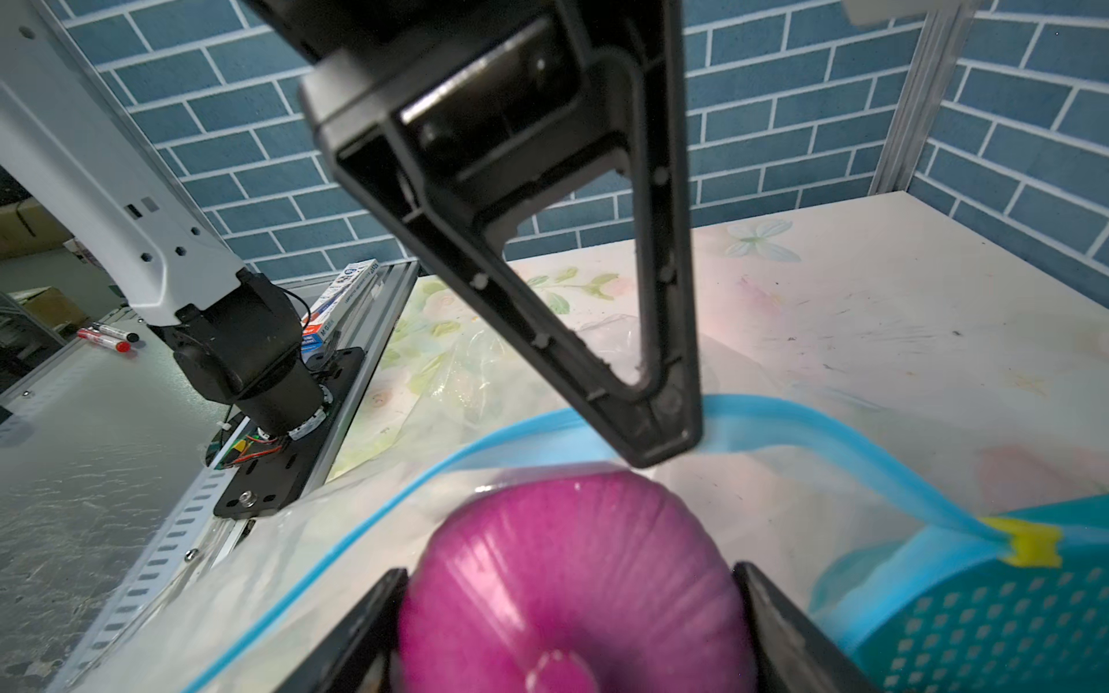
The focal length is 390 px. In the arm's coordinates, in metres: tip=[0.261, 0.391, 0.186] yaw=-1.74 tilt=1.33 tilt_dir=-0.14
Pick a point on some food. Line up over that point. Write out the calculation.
Food: pixel (572, 588)
Where the gripper would land: (560, 586)
Error right in the picture ≈ 0.006 m
Error up in the picture ≈ -0.012 m
Picture right, in the arm's axes = (cos(yaw), sin(yaw)) = (cos(-1.74), sin(-1.74)) = (-0.168, -0.986)
Picture up, in the arm's axes = (-sin(yaw), cos(yaw)) = (0.986, -0.168)
Move = error right · picture right + error up · picture up = 0.006 · (-0.168, -0.986) + (-0.012) · (0.986, -0.168) = (-0.013, -0.004) m
New position = tip + move = (0.261, 0.391) + (-0.013, -0.004) = (0.248, 0.387) m
Length of the move = √((-0.013)² + (-0.004)²) = 0.014 m
Already lined up (within 0.02 m)? 0.014 < 0.02, so yes
